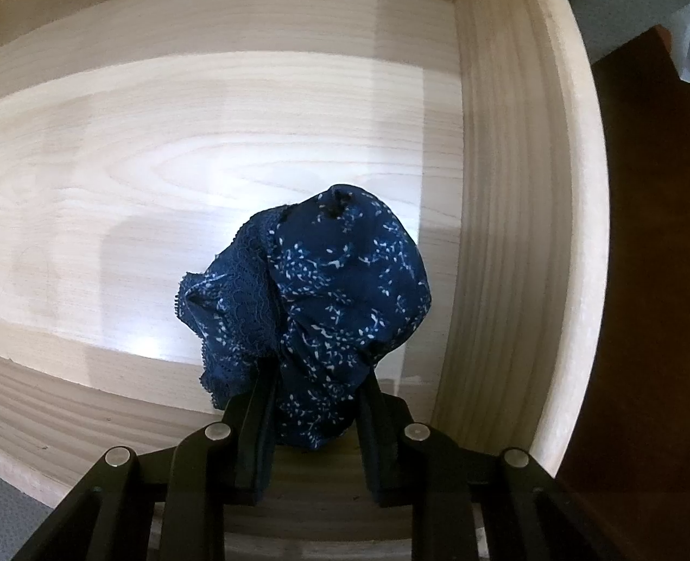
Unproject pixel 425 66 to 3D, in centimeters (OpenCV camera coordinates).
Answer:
(4.0, -10.0, 13.1)

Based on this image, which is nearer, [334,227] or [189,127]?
[334,227]

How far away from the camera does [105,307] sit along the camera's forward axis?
0.130m

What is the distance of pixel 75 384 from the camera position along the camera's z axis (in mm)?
133

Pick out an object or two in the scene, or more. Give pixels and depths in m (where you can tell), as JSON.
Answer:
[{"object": "dark blue underwear", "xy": [318, 295], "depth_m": 0.090}, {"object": "pulled-out wooden drawer", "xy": [525, 186]}]

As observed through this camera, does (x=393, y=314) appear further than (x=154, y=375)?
No

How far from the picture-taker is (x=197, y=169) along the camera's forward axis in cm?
12.7

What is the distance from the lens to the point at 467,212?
14.2 centimetres

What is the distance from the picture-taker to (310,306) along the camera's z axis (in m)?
0.090

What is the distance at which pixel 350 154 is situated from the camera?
0.439 feet

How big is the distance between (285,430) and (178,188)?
10.6 cm

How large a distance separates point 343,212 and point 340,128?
62 mm

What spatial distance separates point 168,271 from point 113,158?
0.204 ft

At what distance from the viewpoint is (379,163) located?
13.6 centimetres

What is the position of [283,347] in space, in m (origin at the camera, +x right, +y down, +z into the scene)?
(-0.018, 0.020, 0.094)

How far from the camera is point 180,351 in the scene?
138mm

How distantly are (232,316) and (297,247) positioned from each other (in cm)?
3.0
